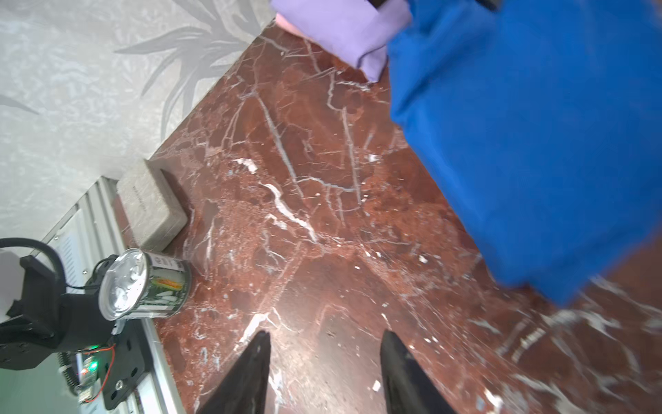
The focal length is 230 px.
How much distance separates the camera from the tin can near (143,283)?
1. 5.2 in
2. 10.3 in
2

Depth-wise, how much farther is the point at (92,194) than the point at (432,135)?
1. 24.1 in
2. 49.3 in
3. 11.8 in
3

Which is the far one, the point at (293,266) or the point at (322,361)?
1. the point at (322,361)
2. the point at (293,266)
2

